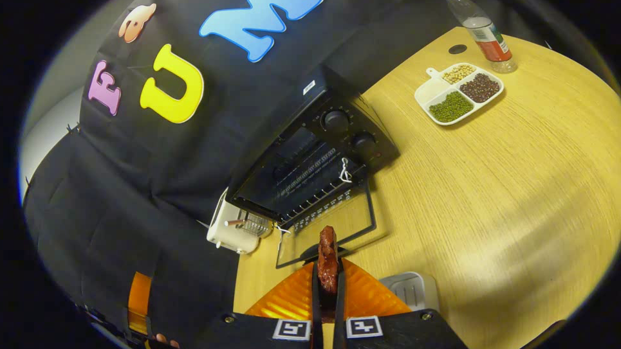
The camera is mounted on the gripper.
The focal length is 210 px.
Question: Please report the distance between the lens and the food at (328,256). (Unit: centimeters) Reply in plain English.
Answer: From the look of it, the food at (328,256) is 11.5 centimetres from the camera.

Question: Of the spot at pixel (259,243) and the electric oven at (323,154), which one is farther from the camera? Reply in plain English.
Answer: Comparing how far the electric oven at (323,154) and the spot at pixel (259,243) are from the camera, the farther is the spot at pixel (259,243).

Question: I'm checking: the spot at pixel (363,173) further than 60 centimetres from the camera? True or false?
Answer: false

